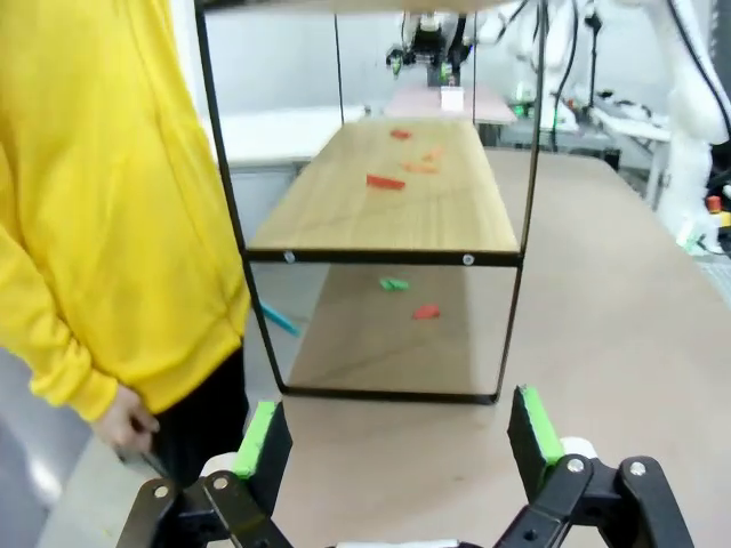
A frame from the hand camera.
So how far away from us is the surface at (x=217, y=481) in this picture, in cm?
9.1 cm.
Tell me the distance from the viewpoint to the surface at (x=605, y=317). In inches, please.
17.5 in.
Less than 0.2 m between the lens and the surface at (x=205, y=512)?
Yep.
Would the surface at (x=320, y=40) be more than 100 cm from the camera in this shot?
Yep.
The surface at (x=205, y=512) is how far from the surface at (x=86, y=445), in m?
1.641 m.
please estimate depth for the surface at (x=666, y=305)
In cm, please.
45.4 cm.
